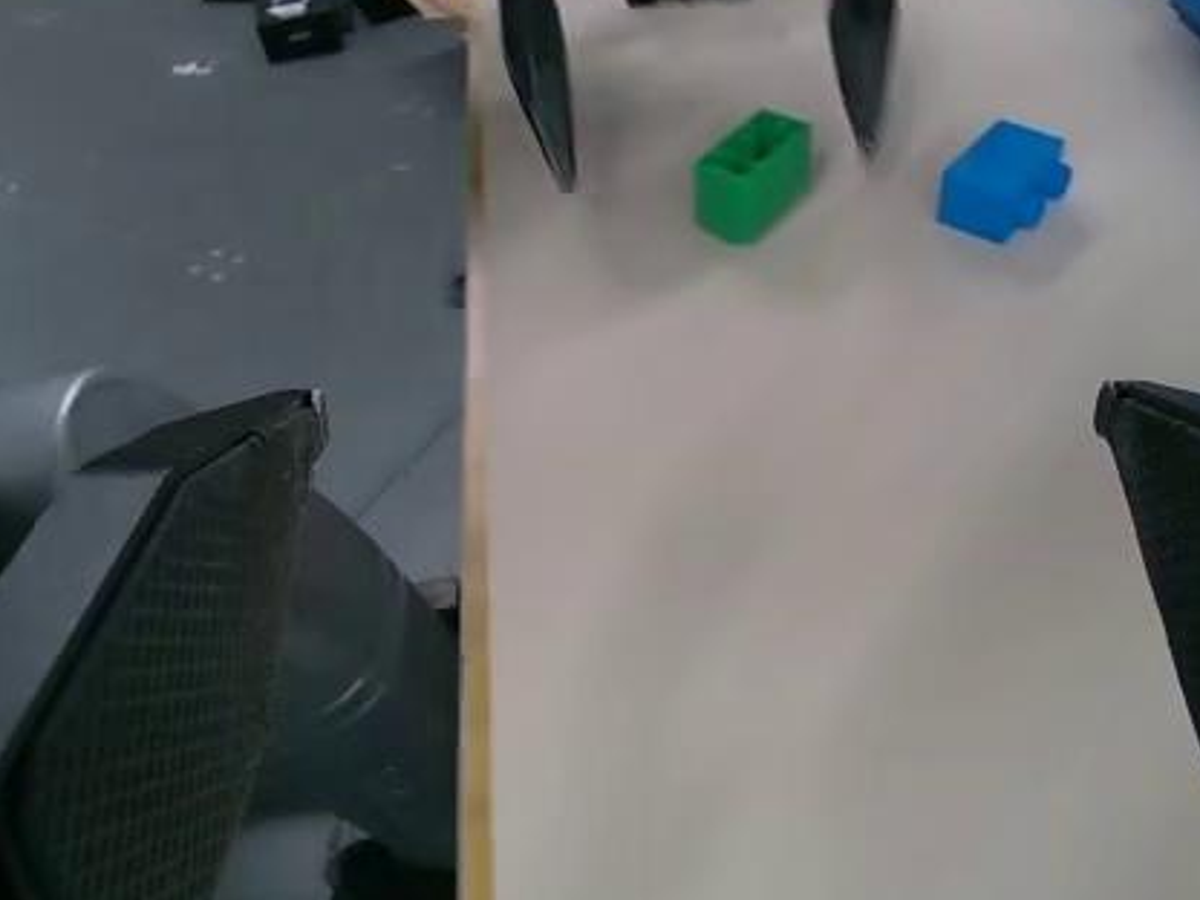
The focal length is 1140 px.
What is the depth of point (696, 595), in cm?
21.1
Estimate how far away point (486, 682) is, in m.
0.199
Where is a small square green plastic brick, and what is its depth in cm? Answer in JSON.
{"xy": [754, 174], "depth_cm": 27.5}
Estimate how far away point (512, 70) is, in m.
0.302
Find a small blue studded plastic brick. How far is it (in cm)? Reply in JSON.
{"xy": [999, 188], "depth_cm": 27.9}
